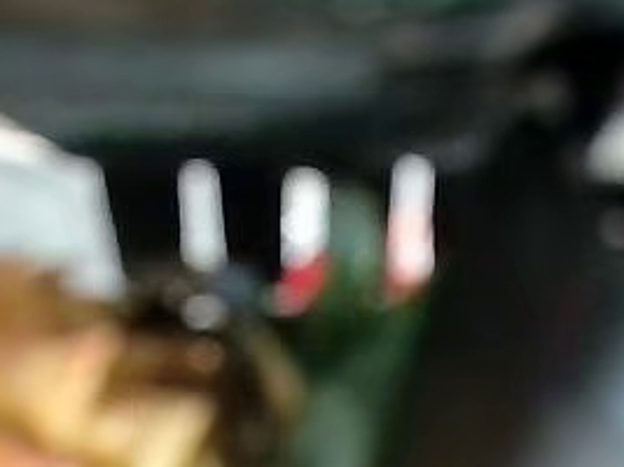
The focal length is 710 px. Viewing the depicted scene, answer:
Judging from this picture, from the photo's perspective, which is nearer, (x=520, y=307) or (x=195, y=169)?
(x=520, y=307)

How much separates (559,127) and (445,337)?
18 mm

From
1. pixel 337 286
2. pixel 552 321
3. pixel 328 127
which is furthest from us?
pixel 337 286

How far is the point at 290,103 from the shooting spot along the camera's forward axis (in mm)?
64

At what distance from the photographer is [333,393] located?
102 mm

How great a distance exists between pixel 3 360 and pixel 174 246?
39 mm

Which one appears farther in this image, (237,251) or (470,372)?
(237,251)

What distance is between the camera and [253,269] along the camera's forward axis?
0.400ft

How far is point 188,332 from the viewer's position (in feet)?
0.340

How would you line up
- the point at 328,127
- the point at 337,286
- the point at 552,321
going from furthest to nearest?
the point at 337,286
the point at 328,127
the point at 552,321

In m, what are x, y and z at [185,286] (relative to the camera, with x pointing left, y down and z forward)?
(0.020, 0.008, 0.113)

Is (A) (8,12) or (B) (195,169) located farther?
(B) (195,169)

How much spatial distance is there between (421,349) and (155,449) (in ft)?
0.137

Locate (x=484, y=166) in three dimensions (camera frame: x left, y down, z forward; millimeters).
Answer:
(-14, -5, 58)

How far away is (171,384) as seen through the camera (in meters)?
0.092

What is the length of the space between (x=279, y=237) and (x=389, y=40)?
6.8cm

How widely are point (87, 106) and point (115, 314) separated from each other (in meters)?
0.041

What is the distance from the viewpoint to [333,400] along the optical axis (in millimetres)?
102

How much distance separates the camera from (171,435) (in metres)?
0.087

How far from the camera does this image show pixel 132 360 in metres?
0.093

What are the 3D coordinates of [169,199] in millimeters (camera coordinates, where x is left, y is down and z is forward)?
(23, -5, 116)

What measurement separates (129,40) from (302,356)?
0.063 meters

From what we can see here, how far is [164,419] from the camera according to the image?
0.287 ft
